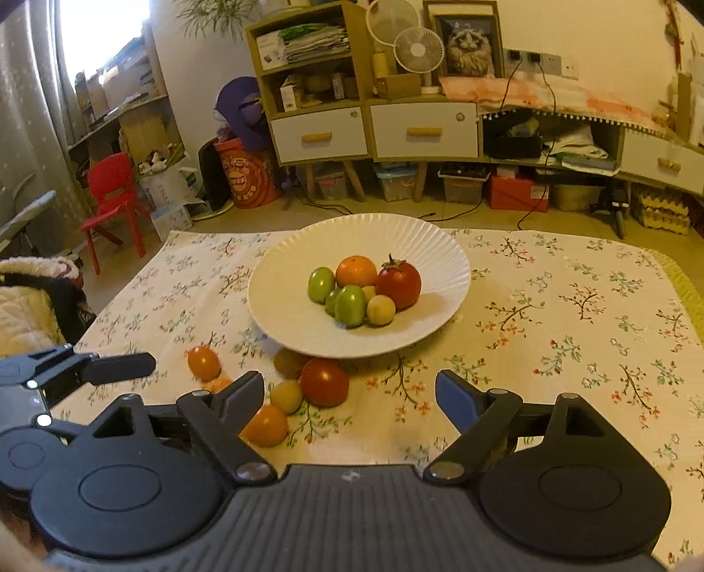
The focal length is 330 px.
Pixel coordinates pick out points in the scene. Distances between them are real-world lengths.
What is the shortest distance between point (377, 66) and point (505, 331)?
1131mm

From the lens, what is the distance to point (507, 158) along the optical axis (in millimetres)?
927

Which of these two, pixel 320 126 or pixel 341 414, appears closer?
pixel 341 414

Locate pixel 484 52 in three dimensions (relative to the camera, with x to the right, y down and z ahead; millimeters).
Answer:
(506, -925, 886)

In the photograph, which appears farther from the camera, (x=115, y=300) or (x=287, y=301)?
(x=115, y=300)

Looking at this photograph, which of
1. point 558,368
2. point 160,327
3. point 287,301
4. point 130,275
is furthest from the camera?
point 130,275

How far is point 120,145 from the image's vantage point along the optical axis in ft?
4.185

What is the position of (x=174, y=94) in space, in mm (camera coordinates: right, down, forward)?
(-956, -1121, 1342)

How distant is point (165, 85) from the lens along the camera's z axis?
4.291 feet

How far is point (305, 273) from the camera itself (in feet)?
1.129

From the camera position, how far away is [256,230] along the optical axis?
1.240m

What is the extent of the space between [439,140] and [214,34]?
3.917ft

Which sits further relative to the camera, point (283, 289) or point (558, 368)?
point (283, 289)

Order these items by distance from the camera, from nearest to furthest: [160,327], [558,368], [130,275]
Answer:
[558,368]
[160,327]
[130,275]

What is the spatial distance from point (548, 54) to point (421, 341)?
1296 millimetres

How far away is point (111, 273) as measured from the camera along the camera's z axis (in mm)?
1237

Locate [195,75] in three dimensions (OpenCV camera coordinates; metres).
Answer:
(-0.786, -1.144, 1.247)

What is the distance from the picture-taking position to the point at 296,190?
130.4cm

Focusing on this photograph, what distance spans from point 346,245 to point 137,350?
27.7 cm

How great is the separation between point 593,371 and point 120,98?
8.211 ft

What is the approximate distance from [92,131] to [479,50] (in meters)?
2.045

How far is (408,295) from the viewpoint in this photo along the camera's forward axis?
27.2 centimetres

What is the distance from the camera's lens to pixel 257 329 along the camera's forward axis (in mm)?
318
